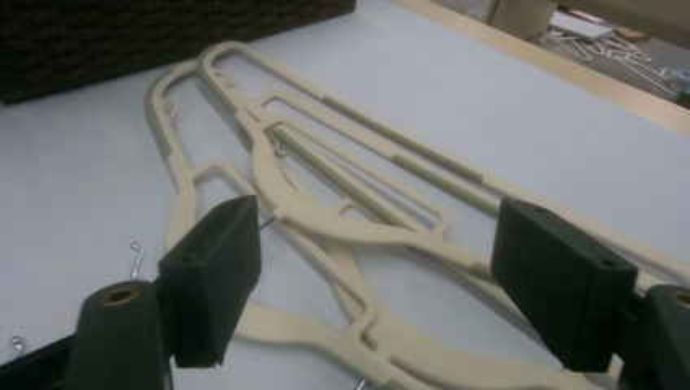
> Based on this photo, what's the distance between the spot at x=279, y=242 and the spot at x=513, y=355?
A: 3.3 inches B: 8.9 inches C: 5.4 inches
C: 5.4 inches
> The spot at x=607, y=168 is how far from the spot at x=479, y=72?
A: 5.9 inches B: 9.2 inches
A: 5.9 inches
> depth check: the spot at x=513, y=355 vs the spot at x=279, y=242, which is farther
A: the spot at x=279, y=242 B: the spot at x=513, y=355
A: the spot at x=279, y=242
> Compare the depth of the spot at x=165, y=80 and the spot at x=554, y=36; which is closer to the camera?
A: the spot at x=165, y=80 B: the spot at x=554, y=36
A: the spot at x=165, y=80
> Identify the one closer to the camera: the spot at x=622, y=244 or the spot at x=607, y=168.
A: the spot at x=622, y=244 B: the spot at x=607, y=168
A: the spot at x=622, y=244
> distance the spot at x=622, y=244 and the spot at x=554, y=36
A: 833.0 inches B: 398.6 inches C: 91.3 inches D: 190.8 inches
C: 91.3 inches
